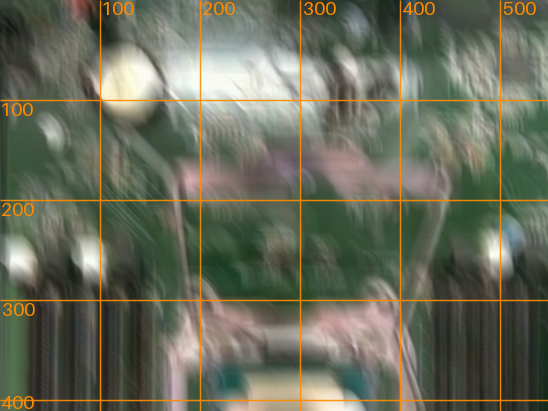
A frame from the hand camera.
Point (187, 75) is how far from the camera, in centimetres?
Looks like 17.4 cm.

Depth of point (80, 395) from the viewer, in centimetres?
16.0 cm from the camera.

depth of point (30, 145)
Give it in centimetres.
It's 16.9 cm away.

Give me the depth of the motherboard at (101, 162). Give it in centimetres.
I'd say 17.0 cm.

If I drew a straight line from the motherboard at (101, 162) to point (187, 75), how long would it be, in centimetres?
3.9 cm or so.

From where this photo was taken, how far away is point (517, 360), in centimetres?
Approximately 16.4 cm.

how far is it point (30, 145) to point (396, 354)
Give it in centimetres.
13.3 cm

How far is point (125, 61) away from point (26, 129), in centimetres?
Looks like 3.8 cm.

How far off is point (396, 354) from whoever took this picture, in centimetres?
About 16.5 cm.

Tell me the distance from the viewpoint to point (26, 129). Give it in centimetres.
Around 17.0 cm.

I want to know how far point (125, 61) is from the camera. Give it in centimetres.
Point (125, 61) sits about 16.8 cm away.

